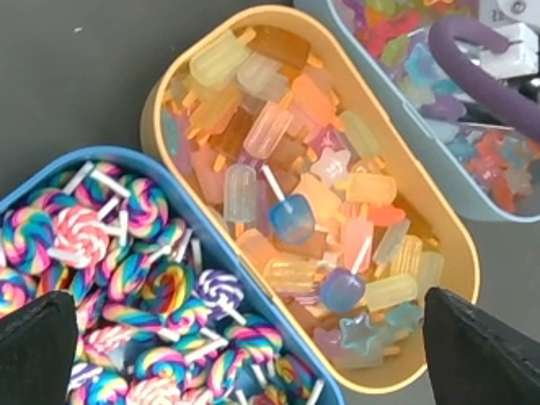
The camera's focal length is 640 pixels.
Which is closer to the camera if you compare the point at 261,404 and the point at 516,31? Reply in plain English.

The point at 516,31, I think.

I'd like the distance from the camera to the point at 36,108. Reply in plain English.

It's roughly 288 millimeters from the lens.

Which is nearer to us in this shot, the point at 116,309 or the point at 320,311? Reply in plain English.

The point at 116,309, I think.

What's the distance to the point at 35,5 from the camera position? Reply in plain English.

It's about 290 millimeters away.

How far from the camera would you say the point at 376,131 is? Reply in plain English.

The depth is 324 millimeters.

